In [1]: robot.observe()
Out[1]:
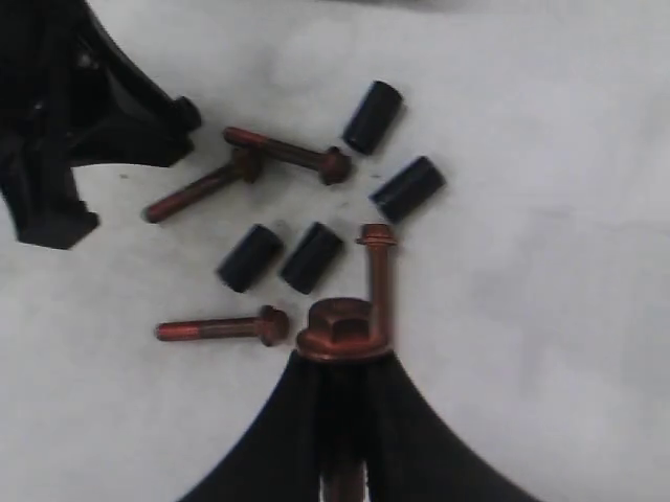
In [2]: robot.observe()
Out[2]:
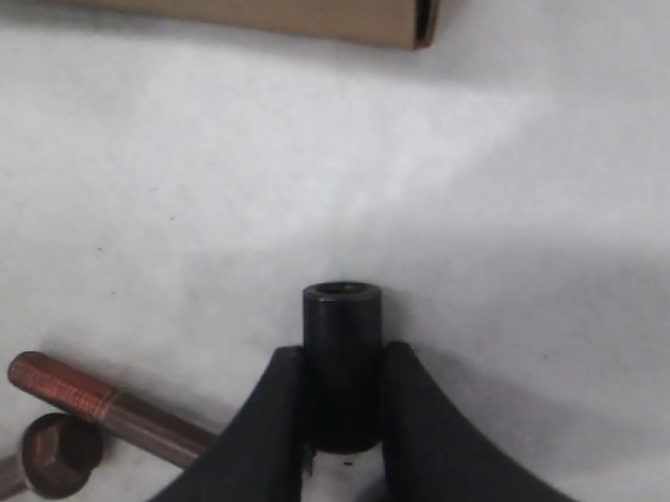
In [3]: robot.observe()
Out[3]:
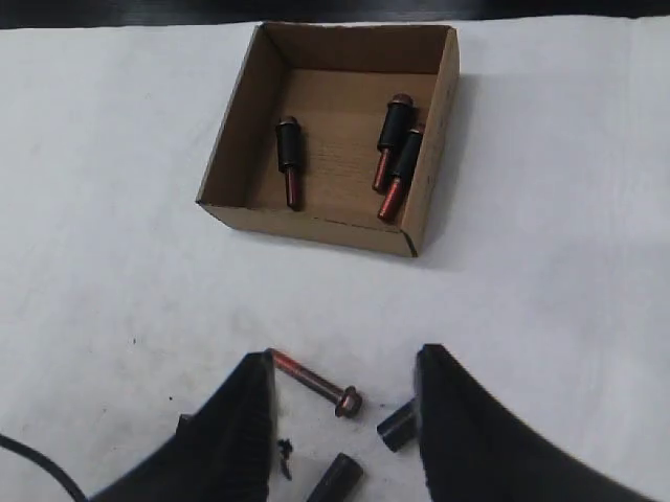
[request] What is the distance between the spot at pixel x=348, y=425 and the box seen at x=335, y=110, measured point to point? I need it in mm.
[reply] 231 millimetres
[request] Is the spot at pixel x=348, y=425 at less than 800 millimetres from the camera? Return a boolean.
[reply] true
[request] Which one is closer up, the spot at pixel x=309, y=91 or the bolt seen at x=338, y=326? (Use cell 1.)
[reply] the bolt seen at x=338, y=326
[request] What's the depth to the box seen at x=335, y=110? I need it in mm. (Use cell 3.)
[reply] 403 millimetres
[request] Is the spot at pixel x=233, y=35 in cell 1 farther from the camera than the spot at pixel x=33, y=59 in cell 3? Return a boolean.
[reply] false
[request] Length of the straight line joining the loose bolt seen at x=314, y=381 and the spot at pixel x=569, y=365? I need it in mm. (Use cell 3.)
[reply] 153 millimetres
